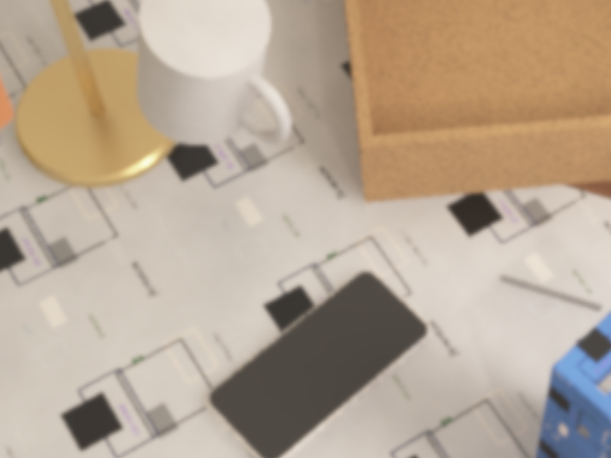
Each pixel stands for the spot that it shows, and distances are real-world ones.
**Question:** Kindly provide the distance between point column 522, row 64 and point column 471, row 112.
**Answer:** about 2.5 inches

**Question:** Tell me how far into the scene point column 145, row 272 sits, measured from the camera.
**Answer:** about 41.4 inches

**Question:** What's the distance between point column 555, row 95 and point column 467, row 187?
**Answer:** about 4.5 inches

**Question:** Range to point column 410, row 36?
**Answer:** about 44.9 inches

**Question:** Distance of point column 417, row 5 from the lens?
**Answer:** about 45.5 inches

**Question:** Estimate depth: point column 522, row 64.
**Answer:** about 44.0 inches

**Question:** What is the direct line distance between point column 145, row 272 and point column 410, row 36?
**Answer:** about 11.4 inches

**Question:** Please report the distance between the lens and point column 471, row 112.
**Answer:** about 43.2 inches

